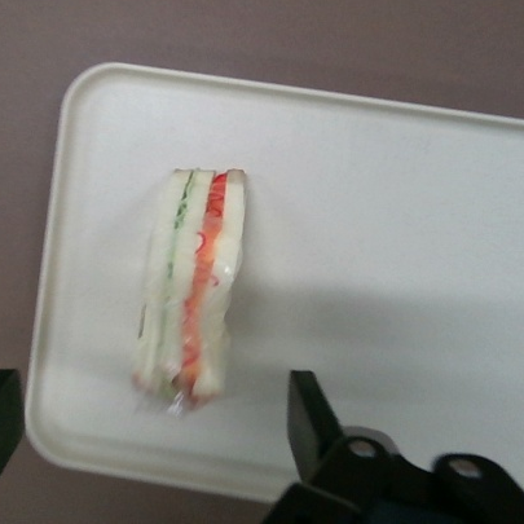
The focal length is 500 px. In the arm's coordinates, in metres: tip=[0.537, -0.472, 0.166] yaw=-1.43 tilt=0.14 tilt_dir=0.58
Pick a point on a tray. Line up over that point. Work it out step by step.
Tray: pixel (423, 268)
Spot straight below the gripper: (180, 322)
Error right in the picture ≈ 0.147 m
Error up in the picture ≈ 0.013 m
Picture right, in the arm's axes = (cos(yaw), sin(yaw)) = (cos(-1.43), sin(-1.43)) = (0.140, -0.990)
Picture up, in the arm's axes = (-sin(yaw), cos(yaw)) = (0.990, 0.140)
Move = error right * picture right + error up * picture up = 0.147 * (0.140, -0.990) + 0.013 * (0.990, 0.140) = (0.033, -0.144) m
New position = tip + move = (0.537, -0.472) + (0.033, -0.144) = (0.570, -0.616) m
Length of the move = sqrt(0.033^2 + (-0.144)^2) = 0.148 m
Lined up already (within 0.02 m)? 0.148 >= 0.02, so no
